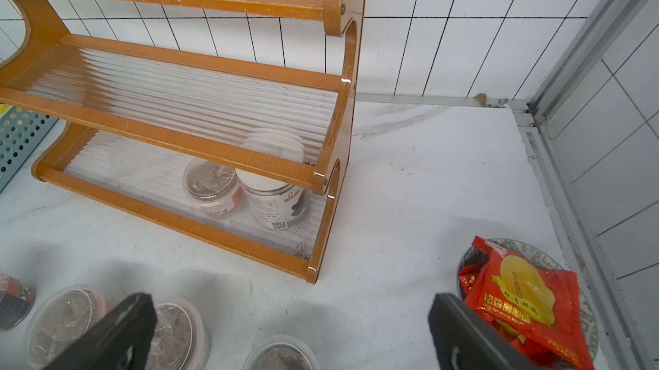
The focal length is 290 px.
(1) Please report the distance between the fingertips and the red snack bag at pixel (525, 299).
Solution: 29.8 cm.
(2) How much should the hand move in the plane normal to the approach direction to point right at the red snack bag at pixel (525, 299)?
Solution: Right: 22.1 cm and down: 15.7 cm.
